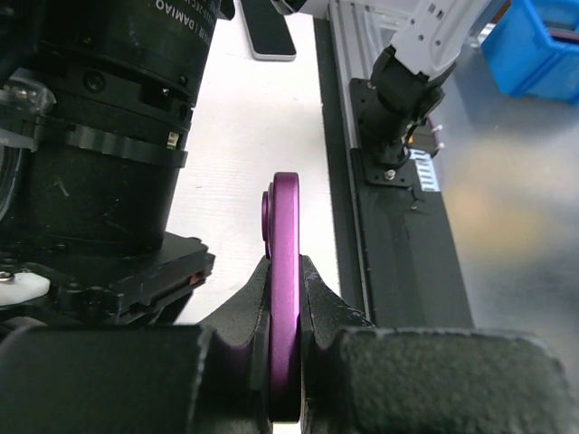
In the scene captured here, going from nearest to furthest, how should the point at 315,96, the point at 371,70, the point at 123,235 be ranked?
the point at 123,235, the point at 315,96, the point at 371,70

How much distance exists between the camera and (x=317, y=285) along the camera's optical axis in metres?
0.108

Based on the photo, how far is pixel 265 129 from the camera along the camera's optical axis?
1.602ft

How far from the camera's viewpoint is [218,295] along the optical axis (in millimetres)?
376

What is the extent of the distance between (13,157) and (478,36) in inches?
33.21

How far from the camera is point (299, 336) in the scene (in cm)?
8.7

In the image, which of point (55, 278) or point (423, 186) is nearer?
point (55, 278)

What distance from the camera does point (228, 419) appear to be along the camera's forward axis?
0.169 feet

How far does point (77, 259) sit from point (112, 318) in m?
0.020

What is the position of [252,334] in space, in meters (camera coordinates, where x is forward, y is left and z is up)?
(0.071, 0.008, -0.022)

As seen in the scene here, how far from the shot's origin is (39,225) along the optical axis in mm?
100

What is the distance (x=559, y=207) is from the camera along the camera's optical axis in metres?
0.556

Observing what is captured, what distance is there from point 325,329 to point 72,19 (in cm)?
10.2

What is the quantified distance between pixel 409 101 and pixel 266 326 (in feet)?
1.328

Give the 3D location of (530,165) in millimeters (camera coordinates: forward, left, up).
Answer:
(584, -397, 96)

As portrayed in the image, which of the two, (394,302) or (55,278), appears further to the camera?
(394,302)

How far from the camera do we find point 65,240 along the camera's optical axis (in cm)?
10.2

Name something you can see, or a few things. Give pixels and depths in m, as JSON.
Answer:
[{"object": "blue bin", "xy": [534, 44], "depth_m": 0.576}, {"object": "phone", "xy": [285, 234], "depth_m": 0.097}]
